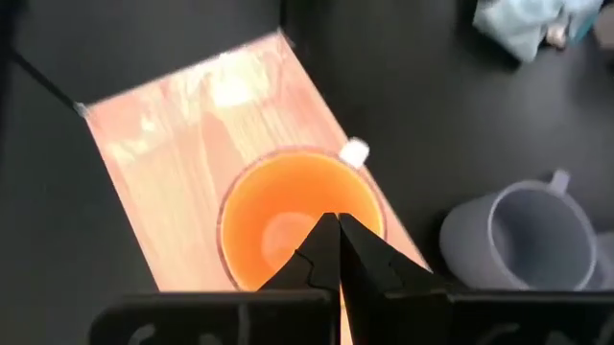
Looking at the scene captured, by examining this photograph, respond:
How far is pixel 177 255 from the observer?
0.810ft

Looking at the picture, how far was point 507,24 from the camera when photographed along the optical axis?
0.369m

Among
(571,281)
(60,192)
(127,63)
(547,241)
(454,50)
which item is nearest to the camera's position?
(571,281)

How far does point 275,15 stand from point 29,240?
0.347 meters

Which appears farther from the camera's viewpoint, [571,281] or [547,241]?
[547,241]

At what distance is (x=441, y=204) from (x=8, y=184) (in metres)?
0.431

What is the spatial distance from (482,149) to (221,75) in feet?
0.978

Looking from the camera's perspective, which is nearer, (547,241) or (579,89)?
(547,241)

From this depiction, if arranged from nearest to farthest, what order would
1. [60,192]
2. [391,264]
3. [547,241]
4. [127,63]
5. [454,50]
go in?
[391,264]
[547,241]
[60,192]
[127,63]
[454,50]

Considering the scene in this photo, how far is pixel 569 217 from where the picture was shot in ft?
0.811

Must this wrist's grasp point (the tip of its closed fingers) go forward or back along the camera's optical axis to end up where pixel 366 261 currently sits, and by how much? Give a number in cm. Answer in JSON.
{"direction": "back", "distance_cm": 3.9}

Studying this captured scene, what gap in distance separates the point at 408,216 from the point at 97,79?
36.2 cm

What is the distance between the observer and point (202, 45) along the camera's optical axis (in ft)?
1.165

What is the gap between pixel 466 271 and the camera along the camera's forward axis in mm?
275

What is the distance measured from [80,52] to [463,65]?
449 millimetres

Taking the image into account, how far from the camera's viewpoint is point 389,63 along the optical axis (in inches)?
14.81

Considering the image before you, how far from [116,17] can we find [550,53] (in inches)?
21.48

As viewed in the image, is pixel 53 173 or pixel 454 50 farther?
pixel 454 50

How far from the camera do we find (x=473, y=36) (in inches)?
15.82

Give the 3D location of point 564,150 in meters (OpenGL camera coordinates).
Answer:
(0.307, 0.029, -0.369)

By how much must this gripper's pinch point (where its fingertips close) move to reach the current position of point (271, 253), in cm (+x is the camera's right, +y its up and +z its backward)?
(-4.2, -4.5, -14.5)

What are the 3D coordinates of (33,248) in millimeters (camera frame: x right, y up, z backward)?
(-251, -67, -279)

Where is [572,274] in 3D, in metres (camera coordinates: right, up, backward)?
(0.202, -0.076, -0.236)

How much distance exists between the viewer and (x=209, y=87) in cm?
28.9

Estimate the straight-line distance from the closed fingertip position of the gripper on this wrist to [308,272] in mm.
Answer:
46

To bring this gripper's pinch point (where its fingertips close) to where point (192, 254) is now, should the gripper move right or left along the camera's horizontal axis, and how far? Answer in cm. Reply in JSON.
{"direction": "left", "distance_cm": 10.4}

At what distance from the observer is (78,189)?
298 millimetres
